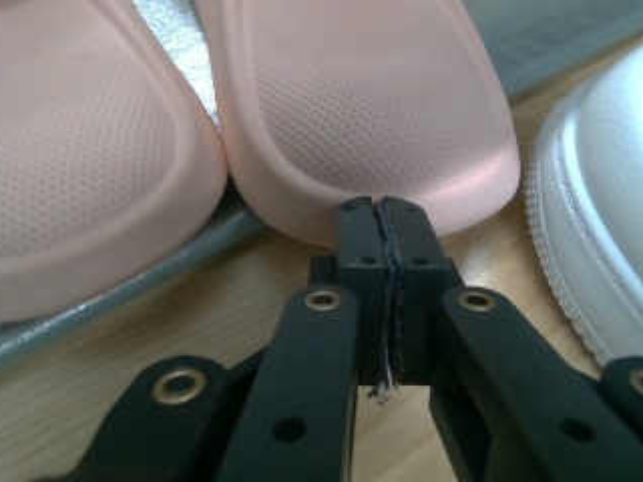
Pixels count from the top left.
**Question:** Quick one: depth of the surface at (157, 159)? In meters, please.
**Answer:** 0.123 meters

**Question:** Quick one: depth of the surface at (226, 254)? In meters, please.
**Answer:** 0.142 meters

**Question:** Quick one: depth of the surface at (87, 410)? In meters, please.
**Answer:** 0.119 meters

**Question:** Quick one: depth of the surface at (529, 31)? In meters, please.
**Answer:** 0.195 meters

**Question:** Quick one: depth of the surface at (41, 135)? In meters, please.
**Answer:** 0.123 meters

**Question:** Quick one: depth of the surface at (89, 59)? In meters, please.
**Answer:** 0.140 meters

